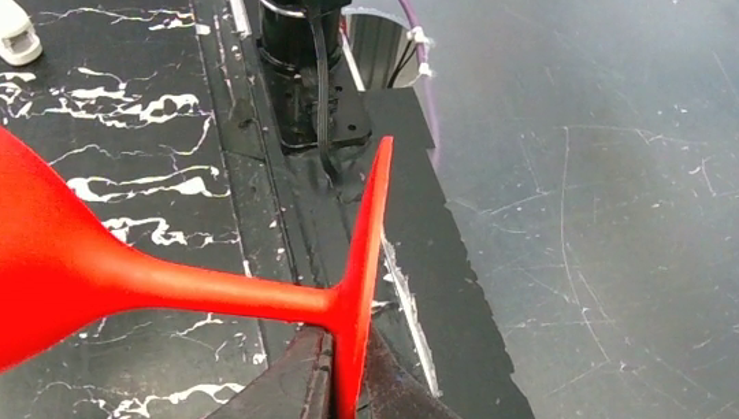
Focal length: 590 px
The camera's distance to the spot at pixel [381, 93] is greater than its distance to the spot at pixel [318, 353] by 37 cm.
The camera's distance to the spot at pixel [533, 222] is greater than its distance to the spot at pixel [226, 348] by 8 cm.
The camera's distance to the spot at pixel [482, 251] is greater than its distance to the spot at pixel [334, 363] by 30 cm.
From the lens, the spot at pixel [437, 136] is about 47 cm away.
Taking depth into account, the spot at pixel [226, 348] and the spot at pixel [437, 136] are 23 cm apart.
